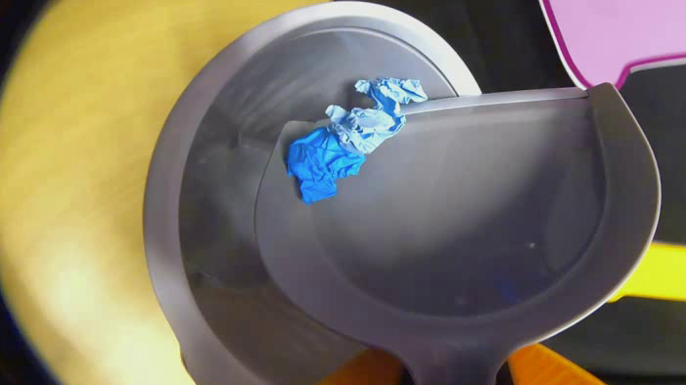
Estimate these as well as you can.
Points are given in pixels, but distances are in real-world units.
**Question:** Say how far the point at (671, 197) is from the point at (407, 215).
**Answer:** 0.33 m

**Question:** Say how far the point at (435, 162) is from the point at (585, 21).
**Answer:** 0.27 m

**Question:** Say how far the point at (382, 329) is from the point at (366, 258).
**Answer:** 0.05 m

